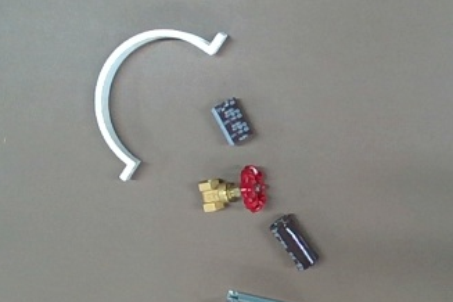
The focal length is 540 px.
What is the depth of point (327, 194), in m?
0.623
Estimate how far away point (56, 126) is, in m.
0.626
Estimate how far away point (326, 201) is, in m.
0.624
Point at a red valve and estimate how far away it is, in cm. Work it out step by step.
Pixel: (254, 187)
Endpoints: (253, 166), (253, 212)
Span in the image = 212 - 166 = 46 px
Real span ~ 5.0 cm
Depth = focal length * real span / span in the image = 540 * 5.0 / 46 = 58.7 cm
